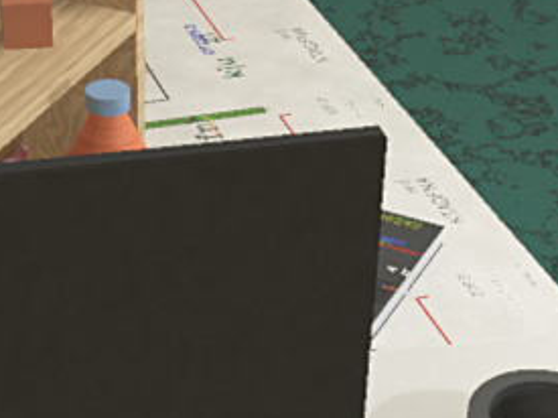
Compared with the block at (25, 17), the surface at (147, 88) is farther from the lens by 37 cm.
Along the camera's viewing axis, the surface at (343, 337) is 56 cm out.
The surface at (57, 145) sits 137 cm from the camera.
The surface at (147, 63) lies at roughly 162 cm from the camera.
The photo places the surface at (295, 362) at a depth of 56 cm.
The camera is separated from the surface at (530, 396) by 114 cm.
